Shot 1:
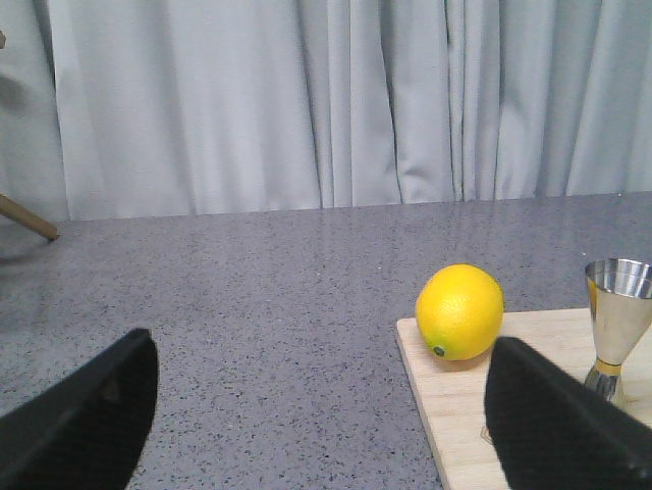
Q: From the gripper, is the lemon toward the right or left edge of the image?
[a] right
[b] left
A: [a] right
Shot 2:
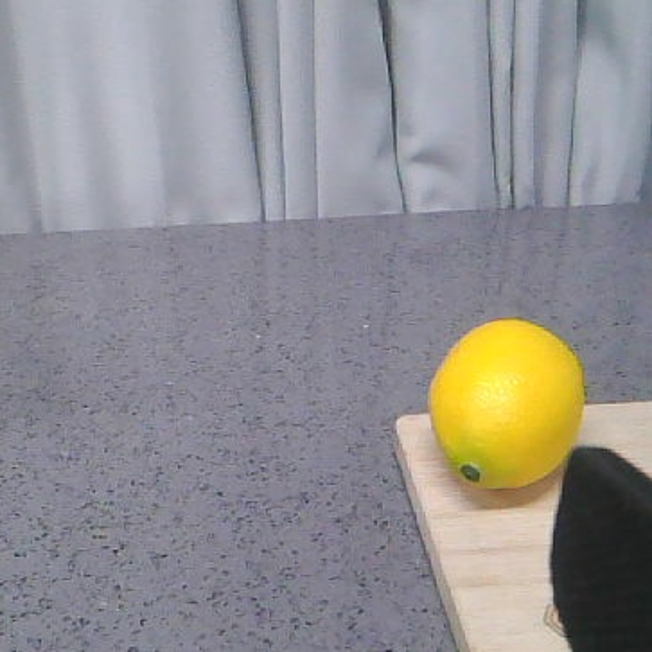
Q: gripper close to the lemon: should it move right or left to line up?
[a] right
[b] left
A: [a] right
